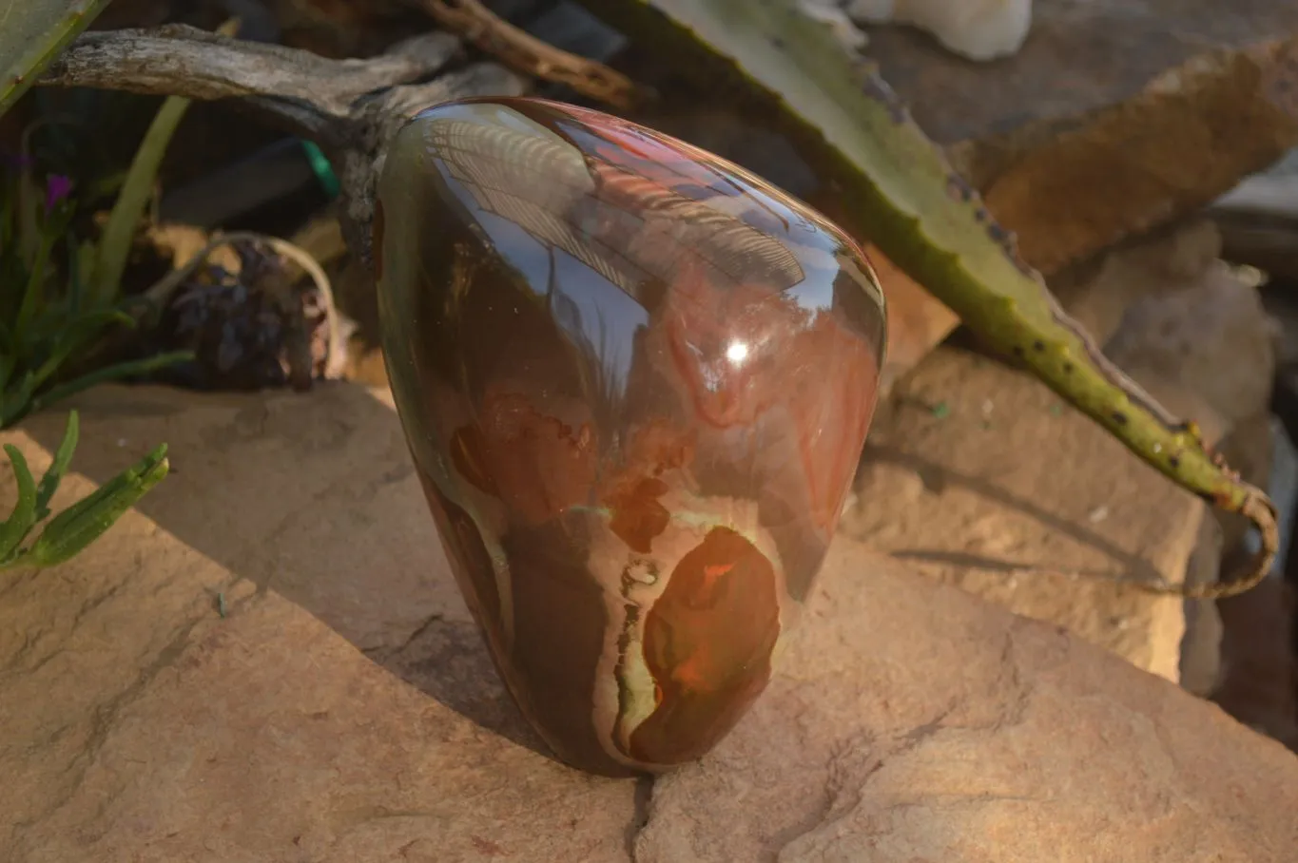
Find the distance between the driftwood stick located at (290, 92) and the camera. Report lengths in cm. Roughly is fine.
37 centimetres
